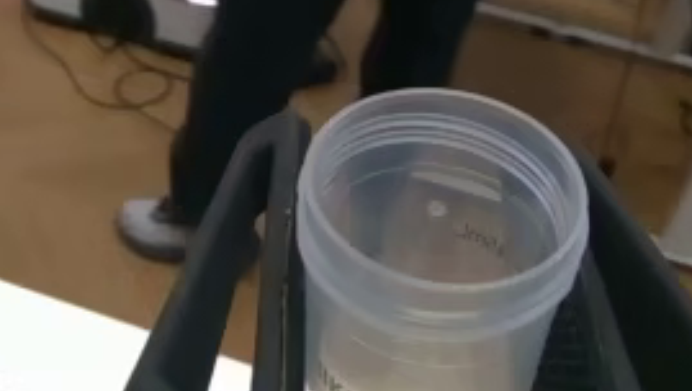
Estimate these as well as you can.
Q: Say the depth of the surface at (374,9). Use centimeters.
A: 244.8 cm
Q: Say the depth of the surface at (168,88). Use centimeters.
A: 190.8 cm
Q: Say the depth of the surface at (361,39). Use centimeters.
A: 225.8 cm
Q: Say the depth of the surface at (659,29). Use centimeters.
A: 239.9 cm
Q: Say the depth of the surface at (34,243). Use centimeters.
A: 144.5 cm
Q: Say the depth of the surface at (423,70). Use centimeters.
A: 126.2 cm
